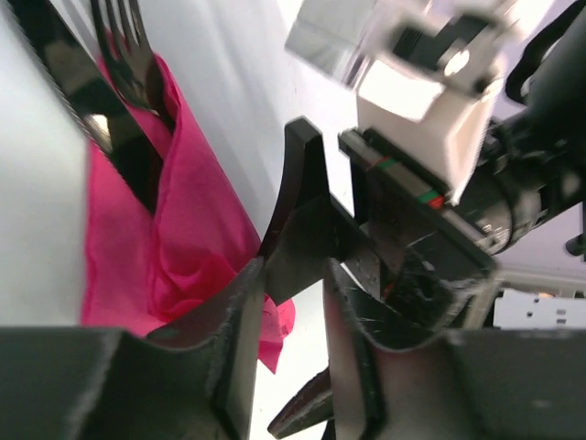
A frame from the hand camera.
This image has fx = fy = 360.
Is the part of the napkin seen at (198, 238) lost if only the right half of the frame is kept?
yes
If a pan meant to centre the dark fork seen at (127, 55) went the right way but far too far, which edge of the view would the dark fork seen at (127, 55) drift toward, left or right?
right
